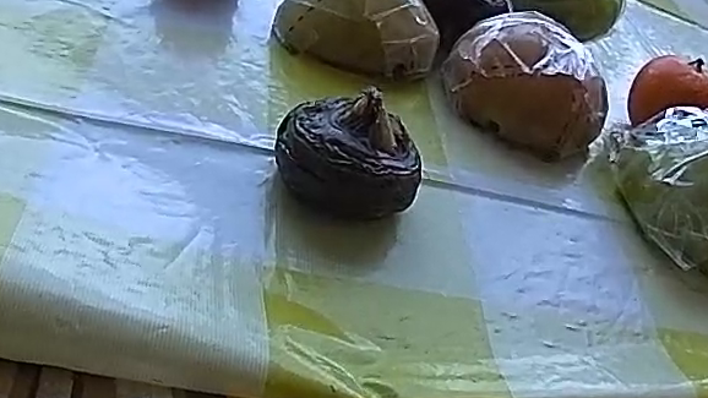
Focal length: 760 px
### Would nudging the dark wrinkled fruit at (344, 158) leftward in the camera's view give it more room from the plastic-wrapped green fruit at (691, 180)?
Yes.

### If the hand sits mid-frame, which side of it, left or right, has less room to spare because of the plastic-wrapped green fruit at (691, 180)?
Right.

